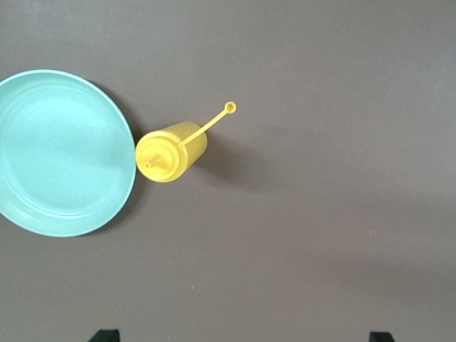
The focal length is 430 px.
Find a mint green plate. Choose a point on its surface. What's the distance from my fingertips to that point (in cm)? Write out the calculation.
Where the fingertips would meet: pixel (248, 341), depth ≈ 16.4 cm
Mint green plate: pixel (50, 146), depth ≈ 51.5 cm
Ahead = object depth - fingertip depth = 51.5 - 16.4 = 35.1 cm
Right of the fingertips ≈ -26.5 cm
Down from the fingertips ≈ -10.9 cm
Straight-line distance = √(ahead² + right² + down²) = √(35.1² + (-26.5)² + (-10.9)²) = 45.3 cm
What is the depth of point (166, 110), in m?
0.51
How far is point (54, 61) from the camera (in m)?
0.50
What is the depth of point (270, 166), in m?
0.52
